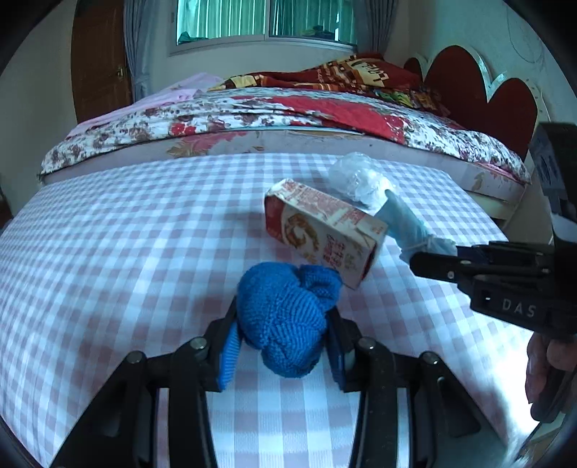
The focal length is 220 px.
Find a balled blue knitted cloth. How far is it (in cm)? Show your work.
Pixel: (283, 301)
Edge pixels: (236, 300), (326, 328)
Apparent span = √((326 − 236)² + (328 − 300)²) = 94 px
Physical span ≈ 4.2 cm
Depth = focal length × physical span ÷ apparent span = 220 × 4.2 ÷ 94 = 9.8 cm
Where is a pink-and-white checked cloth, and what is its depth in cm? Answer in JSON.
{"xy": [115, 262], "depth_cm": 18.8}
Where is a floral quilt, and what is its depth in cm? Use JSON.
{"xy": [253, 108], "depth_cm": 40.5}
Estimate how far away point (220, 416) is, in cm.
10.3
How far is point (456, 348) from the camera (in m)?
0.127
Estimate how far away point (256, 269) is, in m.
0.108
